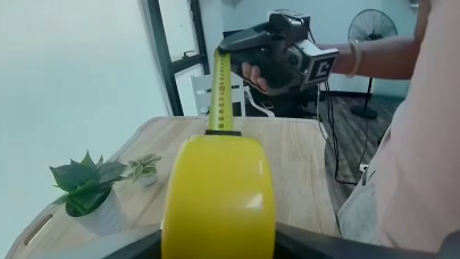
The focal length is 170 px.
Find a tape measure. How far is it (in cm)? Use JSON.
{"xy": [219, 222], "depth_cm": 6.5}
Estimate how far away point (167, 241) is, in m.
0.066
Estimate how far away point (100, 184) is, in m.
0.276
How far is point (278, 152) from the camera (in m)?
0.479
